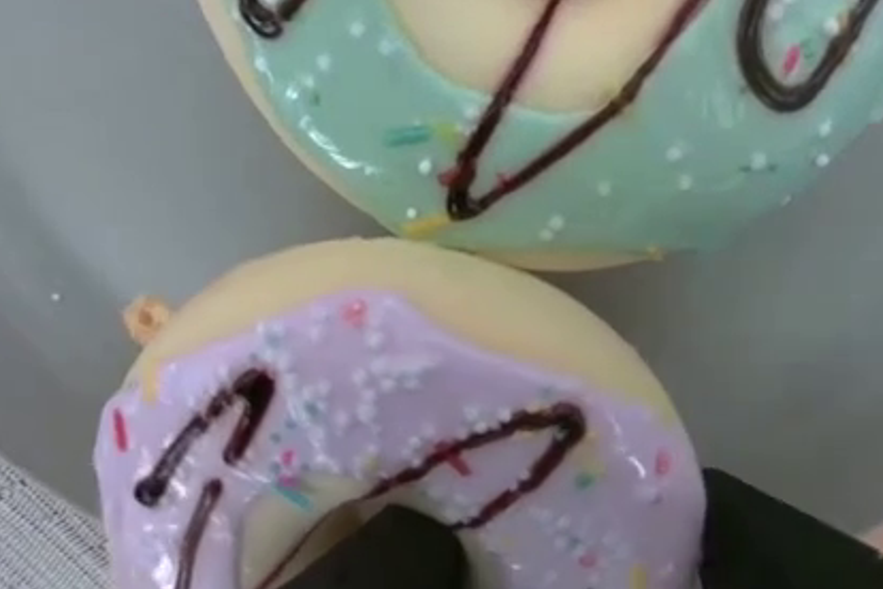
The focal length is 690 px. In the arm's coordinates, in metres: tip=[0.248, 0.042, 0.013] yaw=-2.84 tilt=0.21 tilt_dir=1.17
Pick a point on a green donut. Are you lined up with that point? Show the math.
Green donut: at (572, 94)
Going straight down, the gripper lands at: (578, 493)
Offset right in the picture ≈ -0.003 m
Offset up in the picture ≈ 0.060 m
Picture right, in the arm's axes = (cos(yaw), sin(yaw)) = (cos(-2.84), sin(-2.84)) = (-0.955, -0.297)
Picture up, in the arm's axes = (-sin(yaw), cos(yaw)) = (0.297, -0.955)
Move = offset right · picture right + offset up · picture up = -0.003 · (-0.955, -0.297) + 0.060 · (0.297, -0.955) = (0.021, -0.056) m
Target = tip + move = (0.248, 0.042) + (0.021, -0.056) = (0.269, -0.014) m
Distance to move = √(0.021² + (-0.056)²) = 0.060 m
Lined up (within 0.02 m)? 0.060 ≥ 0.02, so no
